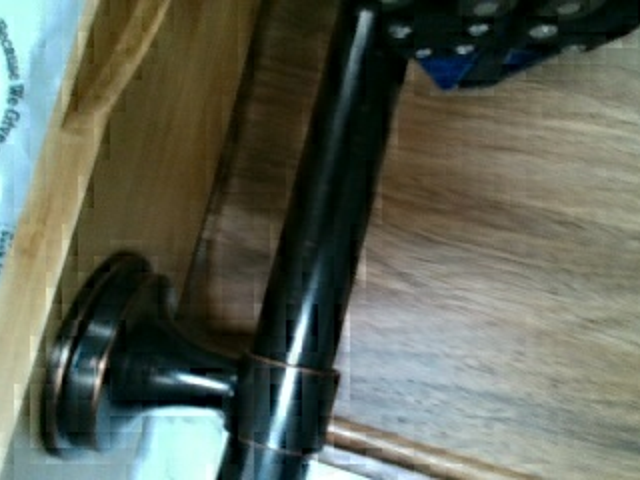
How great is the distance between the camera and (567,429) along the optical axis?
8.37 inches

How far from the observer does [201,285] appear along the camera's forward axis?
23.2 cm

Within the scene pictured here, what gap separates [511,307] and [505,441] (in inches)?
1.81

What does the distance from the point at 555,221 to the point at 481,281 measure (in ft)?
0.113

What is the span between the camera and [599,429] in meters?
0.212

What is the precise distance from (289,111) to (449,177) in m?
0.066

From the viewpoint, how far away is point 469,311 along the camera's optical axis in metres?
0.217

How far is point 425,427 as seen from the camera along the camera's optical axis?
0.704ft

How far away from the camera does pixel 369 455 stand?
0.214m

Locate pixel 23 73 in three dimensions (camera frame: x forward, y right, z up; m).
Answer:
(0.183, -0.087, 0.049)

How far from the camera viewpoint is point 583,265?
21.7cm

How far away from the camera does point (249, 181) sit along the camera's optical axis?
236mm

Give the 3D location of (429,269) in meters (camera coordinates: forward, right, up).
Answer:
(0.219, 0.039, -0.010)

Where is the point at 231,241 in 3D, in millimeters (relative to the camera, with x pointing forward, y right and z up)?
(233, -34, 0)

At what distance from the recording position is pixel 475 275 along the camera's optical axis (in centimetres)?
21.8

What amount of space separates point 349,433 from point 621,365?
98 millimetres

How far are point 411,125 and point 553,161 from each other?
2.08 inches
